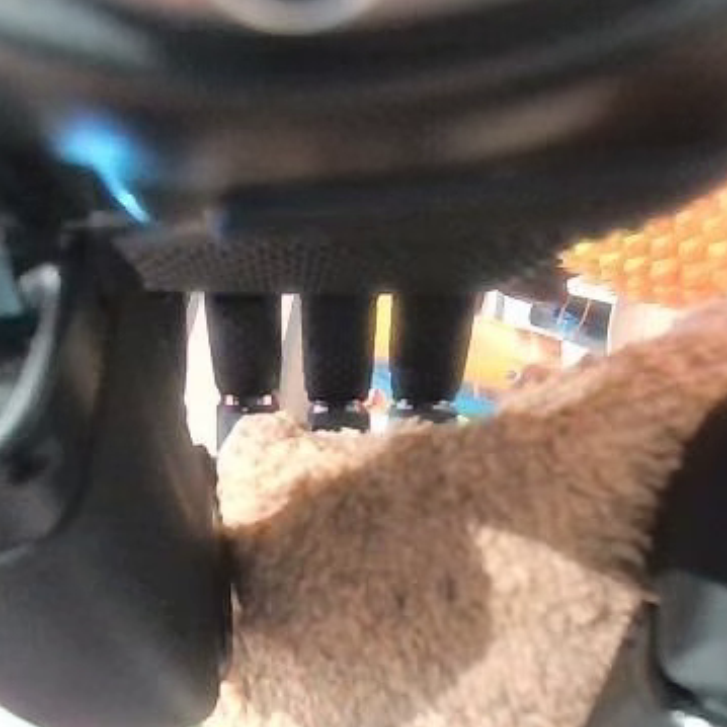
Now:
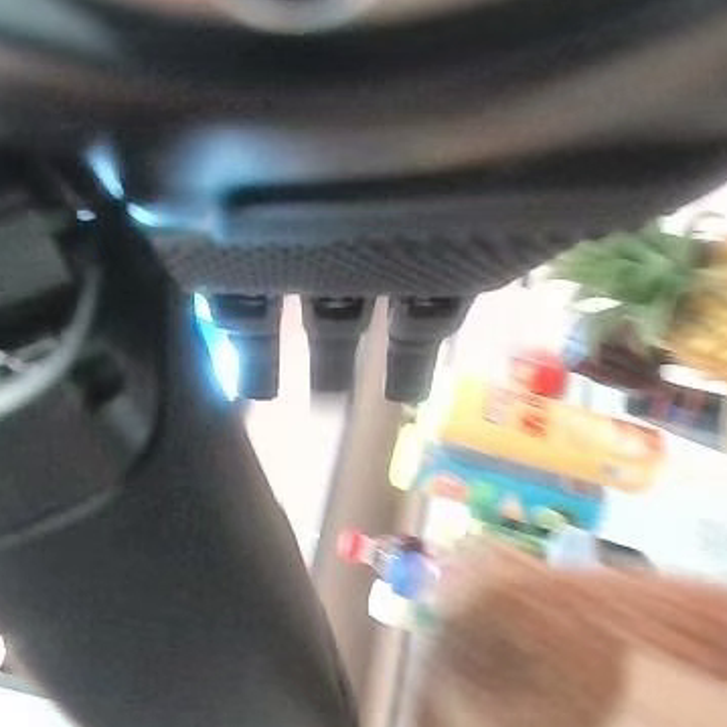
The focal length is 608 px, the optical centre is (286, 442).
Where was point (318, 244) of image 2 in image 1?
on the gripper
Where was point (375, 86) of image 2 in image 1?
on the gripper
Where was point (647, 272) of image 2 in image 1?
hidden
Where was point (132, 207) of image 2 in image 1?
on the gripper
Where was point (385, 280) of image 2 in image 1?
on the gripper
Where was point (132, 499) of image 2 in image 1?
on the gripper
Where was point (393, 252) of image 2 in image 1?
on the gripper
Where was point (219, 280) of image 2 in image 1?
on the gripper
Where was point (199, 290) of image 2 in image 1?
on the gripper
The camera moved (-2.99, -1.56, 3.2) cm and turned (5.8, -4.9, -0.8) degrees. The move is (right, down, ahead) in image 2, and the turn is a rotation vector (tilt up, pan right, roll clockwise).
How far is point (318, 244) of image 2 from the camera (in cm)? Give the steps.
In image 1: it moves with the camera, so can't triangulate
Depth by eye ≈ 6.6 cm
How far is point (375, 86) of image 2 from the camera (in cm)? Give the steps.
In image 1: it moves with the camera, so can't triangulate
Depth by eye ≈ 4.6 cm
